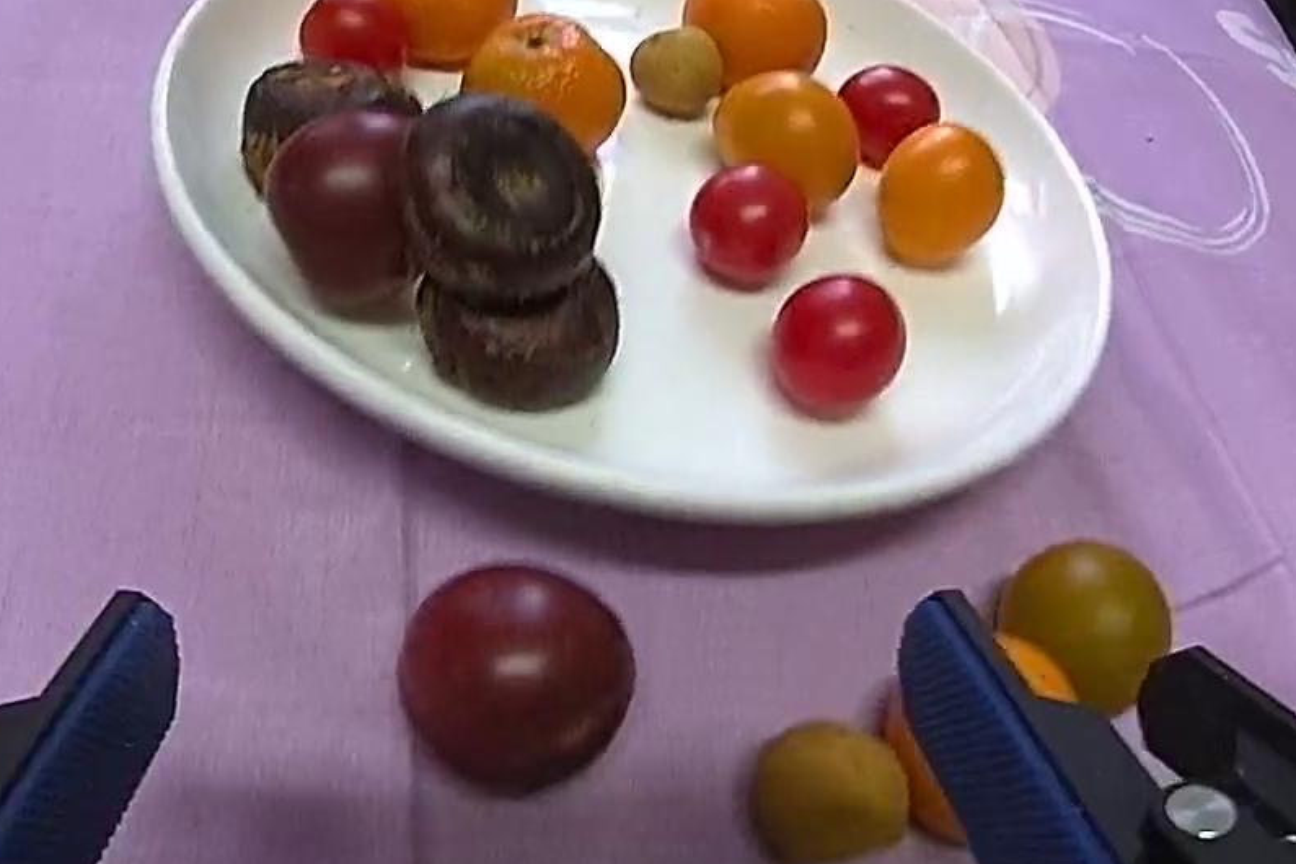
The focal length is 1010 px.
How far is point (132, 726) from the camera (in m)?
0.101
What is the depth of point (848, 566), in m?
0.205
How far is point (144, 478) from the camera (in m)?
0.193
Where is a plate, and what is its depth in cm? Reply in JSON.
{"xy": [1040, 409], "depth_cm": 19.3}
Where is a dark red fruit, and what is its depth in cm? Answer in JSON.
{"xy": [519, 678], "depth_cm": 15.0}
